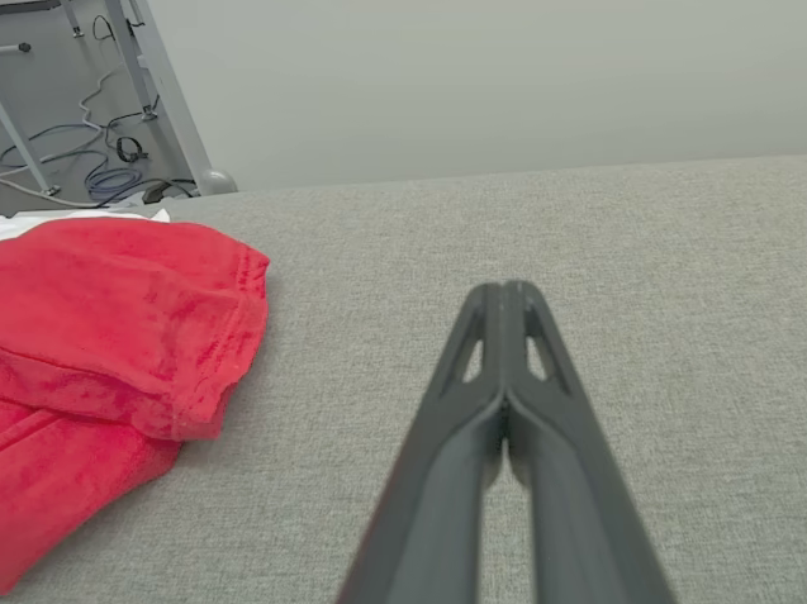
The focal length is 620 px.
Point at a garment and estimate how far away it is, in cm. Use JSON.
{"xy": [51, 352], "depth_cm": 24.6}
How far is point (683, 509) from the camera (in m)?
0.234
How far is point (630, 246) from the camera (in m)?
0.365
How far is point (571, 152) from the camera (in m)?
0.694
